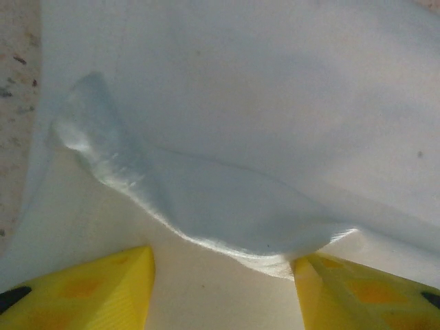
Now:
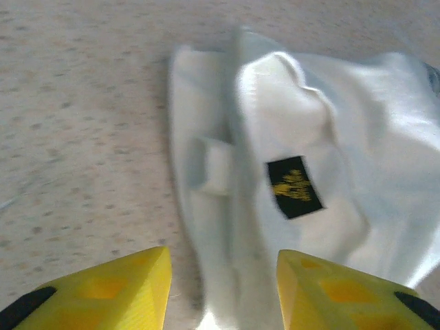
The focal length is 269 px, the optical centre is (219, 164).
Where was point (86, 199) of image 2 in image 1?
out of view
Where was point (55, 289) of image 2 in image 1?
on the gripper
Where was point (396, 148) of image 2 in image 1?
out of view
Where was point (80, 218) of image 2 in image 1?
out of view
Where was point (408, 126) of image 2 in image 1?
out of view
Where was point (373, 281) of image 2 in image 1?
on the gripper
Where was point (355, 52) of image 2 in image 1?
out of view
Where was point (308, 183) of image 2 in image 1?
out of view
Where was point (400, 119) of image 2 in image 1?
out of view
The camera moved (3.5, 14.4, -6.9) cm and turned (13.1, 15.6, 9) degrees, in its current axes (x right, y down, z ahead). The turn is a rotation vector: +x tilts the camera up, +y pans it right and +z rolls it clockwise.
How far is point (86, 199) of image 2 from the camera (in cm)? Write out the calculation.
In image 1: out of view, so can't triangulate
Estimated depth ~ 14.7 cm
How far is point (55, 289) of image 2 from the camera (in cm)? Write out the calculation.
In image 1: it moves with the camera, so can't triangulate
Estimated depth ~ 6.3 cm
